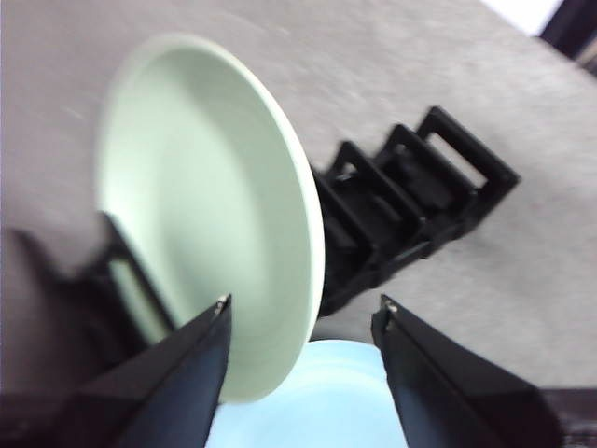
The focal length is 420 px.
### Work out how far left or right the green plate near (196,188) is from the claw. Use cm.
6.9 to the left

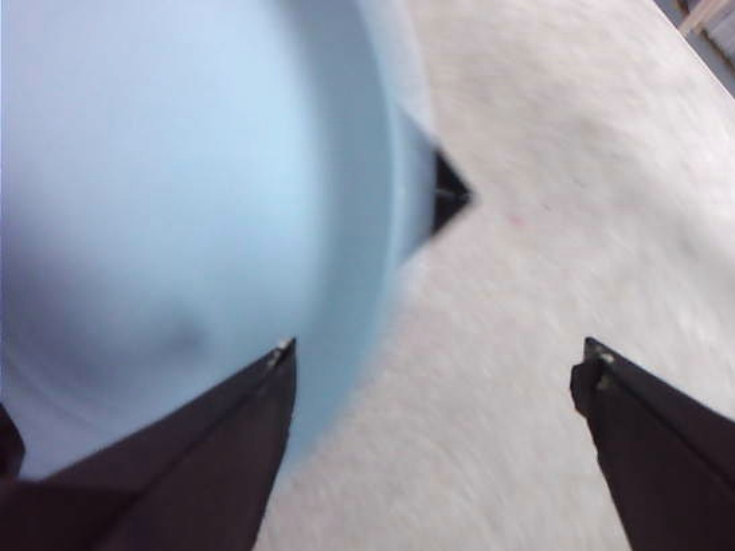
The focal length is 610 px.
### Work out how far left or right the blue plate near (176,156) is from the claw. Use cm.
8.7 to the left

